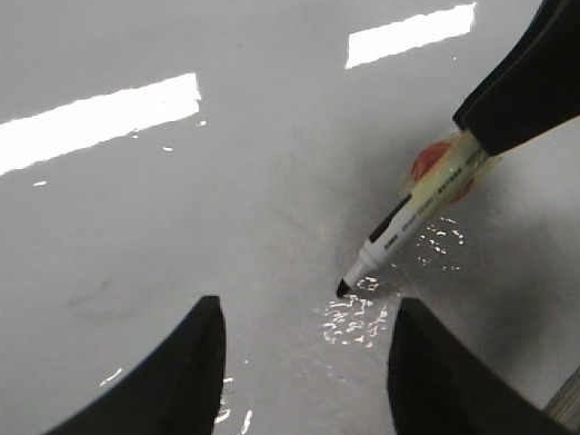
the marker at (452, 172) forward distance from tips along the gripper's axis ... 13 centimeters
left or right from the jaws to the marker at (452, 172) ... right
